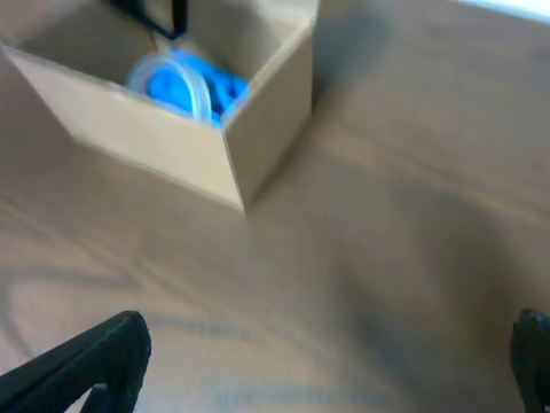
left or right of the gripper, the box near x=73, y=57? left
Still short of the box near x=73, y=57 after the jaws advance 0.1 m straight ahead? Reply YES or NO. YES
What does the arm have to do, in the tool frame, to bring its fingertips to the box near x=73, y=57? 0.222 m left / 0.054 m up / 0.271 m forward
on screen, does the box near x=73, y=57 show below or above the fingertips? above
